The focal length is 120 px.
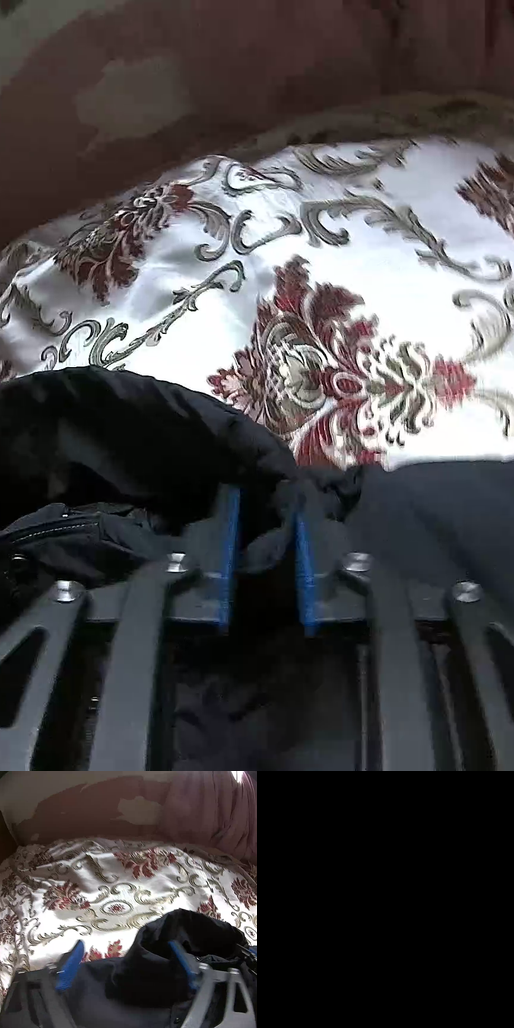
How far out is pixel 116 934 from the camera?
20.1 centimetres

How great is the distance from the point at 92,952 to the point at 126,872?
25.8cm

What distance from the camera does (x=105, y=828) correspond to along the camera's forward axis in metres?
0.585

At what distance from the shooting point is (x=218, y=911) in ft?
0.937

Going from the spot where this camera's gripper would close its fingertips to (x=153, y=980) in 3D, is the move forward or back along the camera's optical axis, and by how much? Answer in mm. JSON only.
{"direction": "back", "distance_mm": 25}

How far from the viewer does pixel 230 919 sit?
10.60 inches

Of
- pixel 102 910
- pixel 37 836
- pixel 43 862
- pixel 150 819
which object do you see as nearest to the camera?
pixel 102 910

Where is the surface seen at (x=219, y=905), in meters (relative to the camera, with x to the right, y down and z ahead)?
(0.280, 0.012, 0.297)

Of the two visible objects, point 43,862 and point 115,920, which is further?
point 43,862

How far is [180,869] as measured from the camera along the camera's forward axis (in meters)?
0.343

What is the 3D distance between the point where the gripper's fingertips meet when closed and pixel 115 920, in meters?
0.131

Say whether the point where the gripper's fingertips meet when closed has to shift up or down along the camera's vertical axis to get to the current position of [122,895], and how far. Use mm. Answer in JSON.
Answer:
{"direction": "up", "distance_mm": 55}

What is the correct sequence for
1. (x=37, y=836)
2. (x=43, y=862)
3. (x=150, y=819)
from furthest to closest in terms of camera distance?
(x=37, y=836) > (x=150, y=819) > (x=43, y=862)

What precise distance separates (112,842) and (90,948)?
0.421m

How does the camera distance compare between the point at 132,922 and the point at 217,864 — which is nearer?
the point at 132,922

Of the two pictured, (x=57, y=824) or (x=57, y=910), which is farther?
(x=57, y=824)

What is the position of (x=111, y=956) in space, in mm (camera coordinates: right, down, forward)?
(-26, 88, 173)

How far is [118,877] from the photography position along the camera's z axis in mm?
364

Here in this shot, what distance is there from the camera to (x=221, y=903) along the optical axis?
0.303 metres

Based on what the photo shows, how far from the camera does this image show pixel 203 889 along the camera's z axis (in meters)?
0.297

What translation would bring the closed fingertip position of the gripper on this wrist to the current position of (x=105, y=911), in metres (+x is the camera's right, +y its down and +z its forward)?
(-0.055, -0.015, 0.167)

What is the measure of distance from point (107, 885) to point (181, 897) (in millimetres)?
212

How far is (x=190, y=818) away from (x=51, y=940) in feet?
2.311

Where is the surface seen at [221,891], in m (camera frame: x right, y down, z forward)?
(0.316, -0.032, 0.325)

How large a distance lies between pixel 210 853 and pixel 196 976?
0.623 meters

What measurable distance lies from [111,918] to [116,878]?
0.144 metres

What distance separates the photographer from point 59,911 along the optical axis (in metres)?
0.272
